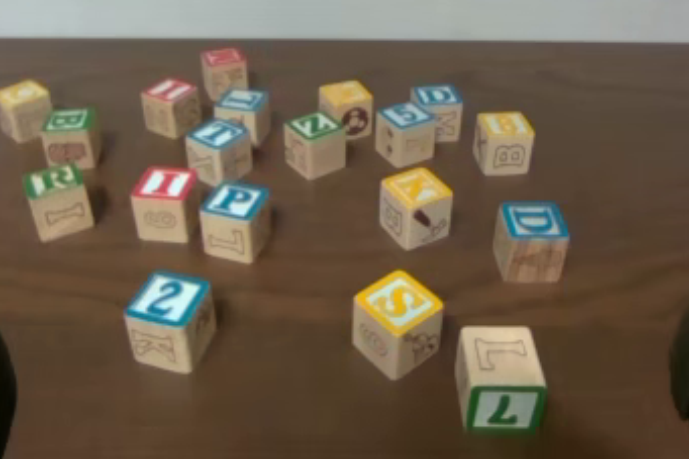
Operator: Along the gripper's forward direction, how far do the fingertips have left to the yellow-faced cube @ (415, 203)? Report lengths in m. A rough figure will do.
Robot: 0.23
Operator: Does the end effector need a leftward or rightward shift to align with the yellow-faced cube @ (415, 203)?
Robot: right
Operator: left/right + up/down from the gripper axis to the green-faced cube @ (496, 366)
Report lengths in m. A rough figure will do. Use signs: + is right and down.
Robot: [0.06, 0.12]
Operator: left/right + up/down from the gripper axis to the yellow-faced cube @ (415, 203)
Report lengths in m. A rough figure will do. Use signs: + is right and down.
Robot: [0.04, 0.10]
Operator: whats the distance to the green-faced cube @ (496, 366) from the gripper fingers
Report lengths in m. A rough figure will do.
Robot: 0.18
